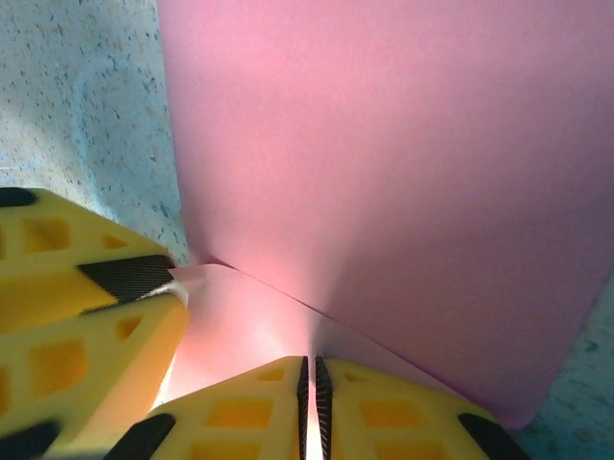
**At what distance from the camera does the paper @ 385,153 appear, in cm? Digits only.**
6.4

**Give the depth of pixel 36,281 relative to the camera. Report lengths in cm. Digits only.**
8.5

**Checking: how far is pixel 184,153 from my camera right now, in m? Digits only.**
0.103

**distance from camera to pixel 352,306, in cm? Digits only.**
8.0

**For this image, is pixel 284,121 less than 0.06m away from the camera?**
No.

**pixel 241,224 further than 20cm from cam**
No.

